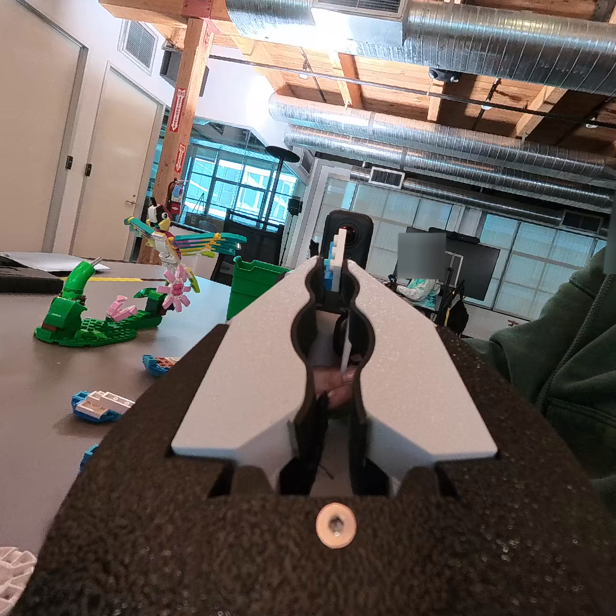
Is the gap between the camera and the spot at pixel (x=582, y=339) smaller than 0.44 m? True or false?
true
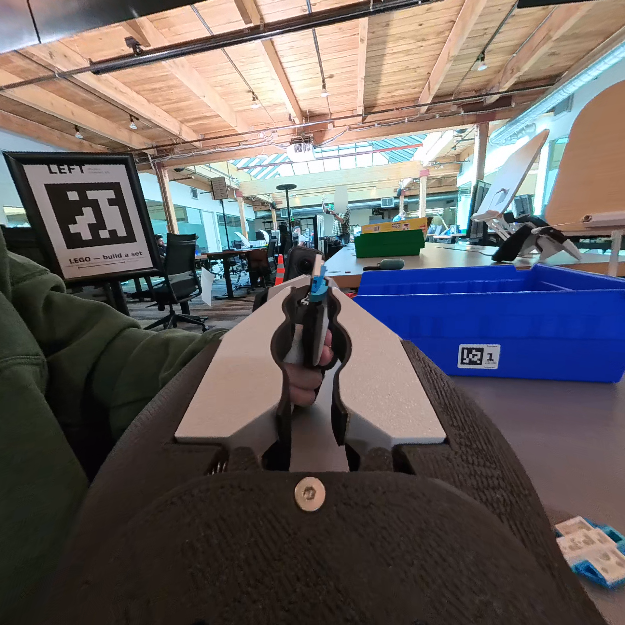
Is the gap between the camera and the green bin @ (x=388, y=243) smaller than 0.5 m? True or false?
false
